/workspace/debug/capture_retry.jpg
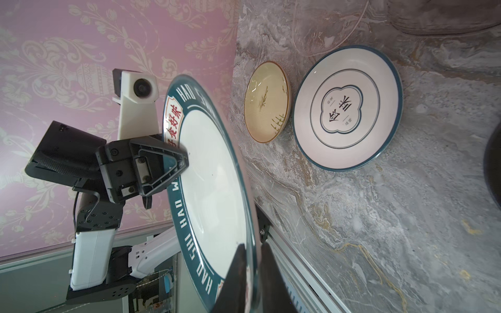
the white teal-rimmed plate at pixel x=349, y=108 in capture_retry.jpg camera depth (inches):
11
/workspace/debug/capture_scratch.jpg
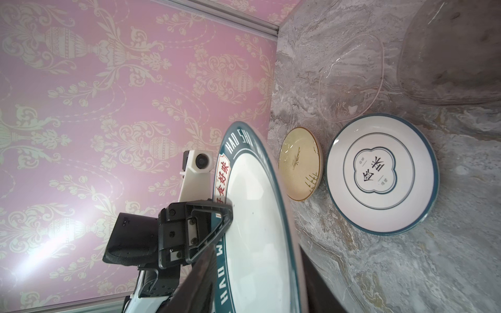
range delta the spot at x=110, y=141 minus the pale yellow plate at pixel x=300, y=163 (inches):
4
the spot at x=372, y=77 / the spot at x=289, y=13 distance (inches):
17
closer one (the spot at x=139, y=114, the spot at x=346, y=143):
spot at x=346, y=143
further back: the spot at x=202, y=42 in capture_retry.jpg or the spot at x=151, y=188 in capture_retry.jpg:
spot at x=202, y=42 in capture_retry.jpg
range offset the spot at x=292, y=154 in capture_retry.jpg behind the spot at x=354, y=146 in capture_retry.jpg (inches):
5
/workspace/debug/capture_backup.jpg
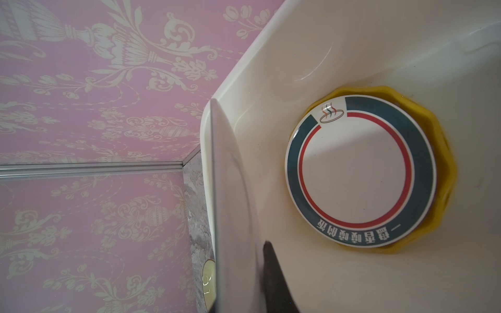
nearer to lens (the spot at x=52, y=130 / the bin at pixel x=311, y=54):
bin at pixel x=311, y=54
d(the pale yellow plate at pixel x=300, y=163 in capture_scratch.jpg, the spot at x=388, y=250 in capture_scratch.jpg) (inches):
10
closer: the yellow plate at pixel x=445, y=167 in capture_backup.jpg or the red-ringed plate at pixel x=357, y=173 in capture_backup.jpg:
yellow plate
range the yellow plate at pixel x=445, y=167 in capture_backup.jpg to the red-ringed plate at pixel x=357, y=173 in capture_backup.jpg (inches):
3
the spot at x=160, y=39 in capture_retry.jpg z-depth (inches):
22
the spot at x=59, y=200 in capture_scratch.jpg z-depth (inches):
22
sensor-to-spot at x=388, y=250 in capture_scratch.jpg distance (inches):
11
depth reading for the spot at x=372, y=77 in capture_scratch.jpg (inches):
12
